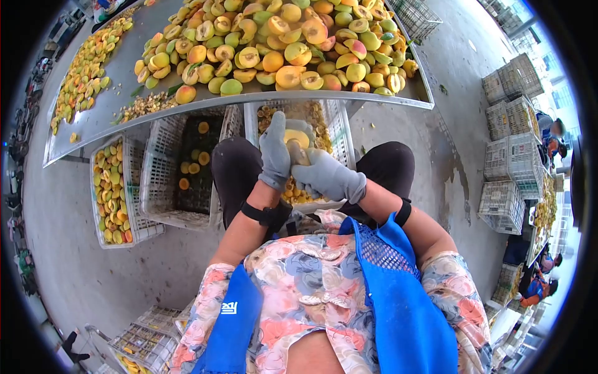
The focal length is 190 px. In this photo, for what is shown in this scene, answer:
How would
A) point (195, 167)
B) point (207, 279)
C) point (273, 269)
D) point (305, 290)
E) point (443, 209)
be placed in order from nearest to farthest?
point (305, 290)
point (273, 269)
point (207, 279)
point (195, 167)
point (443, 209)

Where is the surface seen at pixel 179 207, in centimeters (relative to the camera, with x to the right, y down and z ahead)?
(-58.0, 11.1, 83.7)

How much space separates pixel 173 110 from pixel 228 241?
38.8 cm

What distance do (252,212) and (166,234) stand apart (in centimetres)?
82.0

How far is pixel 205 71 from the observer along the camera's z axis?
435 millimetres

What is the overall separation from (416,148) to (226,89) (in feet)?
3.389

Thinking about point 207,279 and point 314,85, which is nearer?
point 207,279

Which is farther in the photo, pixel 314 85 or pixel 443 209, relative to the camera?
pixel 443 209

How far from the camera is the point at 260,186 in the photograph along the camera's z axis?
358mm

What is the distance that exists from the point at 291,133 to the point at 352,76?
0.270 metres

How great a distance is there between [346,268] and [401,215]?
0.138 meters

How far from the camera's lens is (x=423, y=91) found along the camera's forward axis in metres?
0.513

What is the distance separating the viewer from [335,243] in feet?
1.012

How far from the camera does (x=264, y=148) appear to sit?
0.351 metres

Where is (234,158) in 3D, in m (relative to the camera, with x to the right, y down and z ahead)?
(-0.132, -0.059, 0.403)

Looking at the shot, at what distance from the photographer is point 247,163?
1.345 ft

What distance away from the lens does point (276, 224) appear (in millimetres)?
409

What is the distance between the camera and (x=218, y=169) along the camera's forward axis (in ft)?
1.323

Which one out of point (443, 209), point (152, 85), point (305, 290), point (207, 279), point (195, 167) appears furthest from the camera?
point (443, 209)

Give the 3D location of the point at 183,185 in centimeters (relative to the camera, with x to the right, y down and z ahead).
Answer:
(-55.1, 0.1, 83.0)

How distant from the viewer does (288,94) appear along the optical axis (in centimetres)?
44.6

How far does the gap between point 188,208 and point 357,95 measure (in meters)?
0.881

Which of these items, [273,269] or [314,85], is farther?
[314,85]
